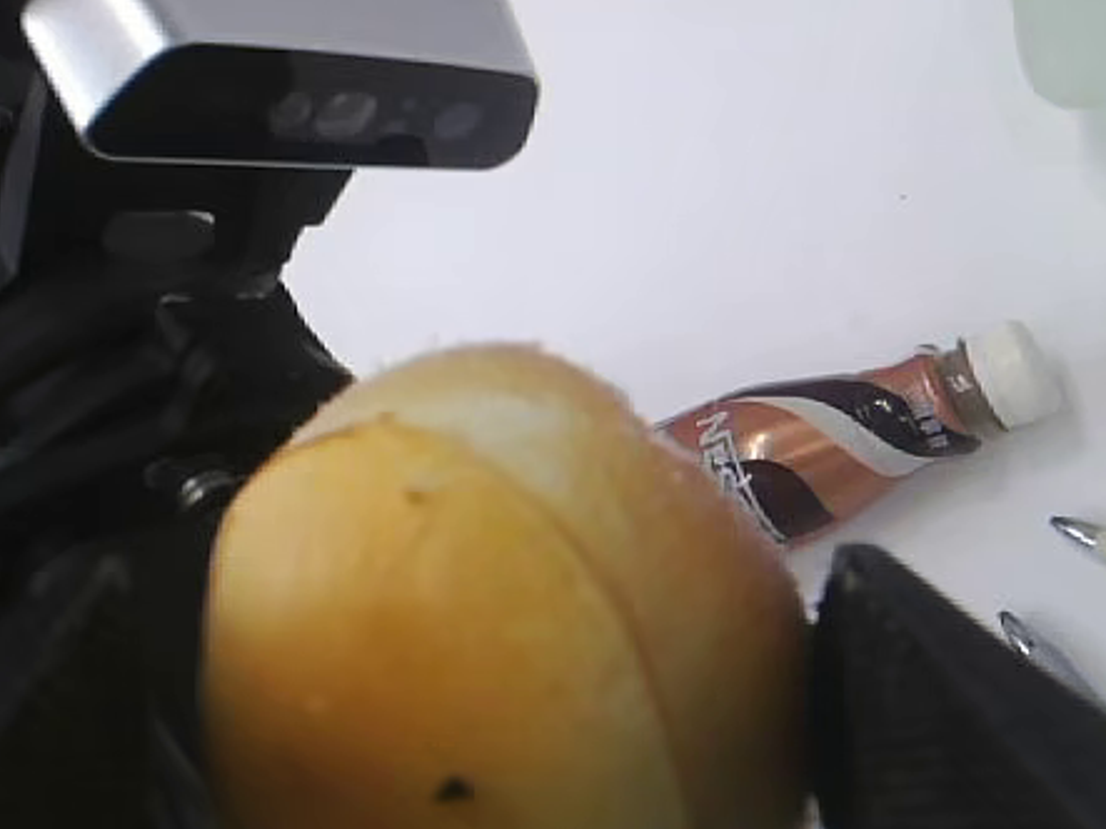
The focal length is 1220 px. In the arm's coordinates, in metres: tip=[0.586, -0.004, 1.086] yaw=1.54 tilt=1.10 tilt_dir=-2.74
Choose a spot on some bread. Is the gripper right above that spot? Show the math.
Bread: at (505, 647)
Going straight down, the gripper lands at: (466, 581)
Error right in the picture: about 0.016 m
Error up in the picture: about -0.013 m
Picture right, in the arm's axes = (cos(yaw), sin(yaw)) = (cos(1.54), sin(1.54)) = (0.031, 1.000)
Picture up, in the arm's axes = (-sin(yaw), cos(yaw)) = (-1.000, 0.031)
Move = error right * picture right + error up * picture up = 0.016 * (0.031, 1.000) + (-0.013) * (-1.000, 0.031) = (0.013, 0.016) m
Goal = tip + move = (0.586, -0.004) + (0.013, 0.016) = (0.599, 0.012) m
Length of the move = sqrt(0.013^2 + 0.016^2) = 0.021 m
Lined up (within 0.02 m)? 0.021 >= 0.02, so no
